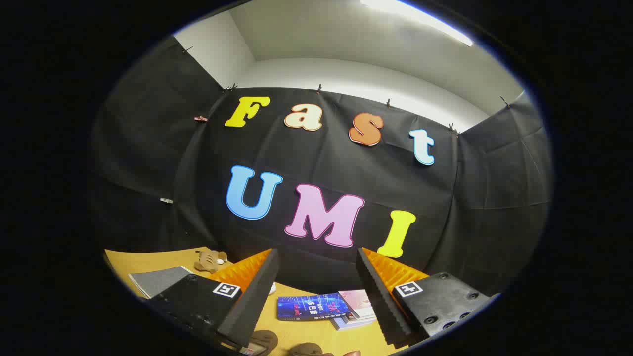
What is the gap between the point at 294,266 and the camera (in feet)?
2.453

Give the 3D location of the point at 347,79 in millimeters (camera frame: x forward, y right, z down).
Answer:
(1105, 230, -1039)

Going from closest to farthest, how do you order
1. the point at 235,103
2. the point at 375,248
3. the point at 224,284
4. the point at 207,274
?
the point at 224,284, the point at 207,274, the point at 375,248, the point at 235,103

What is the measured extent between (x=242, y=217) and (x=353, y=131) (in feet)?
2.815

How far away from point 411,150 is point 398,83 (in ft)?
2.810

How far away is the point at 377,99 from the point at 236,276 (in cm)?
133.5

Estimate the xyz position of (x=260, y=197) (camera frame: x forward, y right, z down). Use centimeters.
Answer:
(84.0, -32.9, 8.2)

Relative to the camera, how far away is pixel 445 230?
0.716 meters

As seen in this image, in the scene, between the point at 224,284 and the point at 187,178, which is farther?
the point at 187,178

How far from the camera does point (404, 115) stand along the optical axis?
91.3 cm

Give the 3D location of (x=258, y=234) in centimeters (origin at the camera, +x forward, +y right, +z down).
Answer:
(79.7, -33.5, 30.9)

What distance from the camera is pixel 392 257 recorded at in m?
0.735

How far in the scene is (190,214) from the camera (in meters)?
0.834

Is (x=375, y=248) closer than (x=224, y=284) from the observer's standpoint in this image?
No

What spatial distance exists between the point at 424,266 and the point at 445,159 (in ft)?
2.559

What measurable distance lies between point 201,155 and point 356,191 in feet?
3.688

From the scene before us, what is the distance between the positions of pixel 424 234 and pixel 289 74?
1.805 metres

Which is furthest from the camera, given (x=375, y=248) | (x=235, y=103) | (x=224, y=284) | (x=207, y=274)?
(x=235, y=103)

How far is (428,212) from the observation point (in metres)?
0.763

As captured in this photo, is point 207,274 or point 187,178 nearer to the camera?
point 207,274

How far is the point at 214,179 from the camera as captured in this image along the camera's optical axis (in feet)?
2.935

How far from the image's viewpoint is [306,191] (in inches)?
32.86

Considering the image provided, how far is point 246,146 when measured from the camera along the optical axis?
0.934 meters
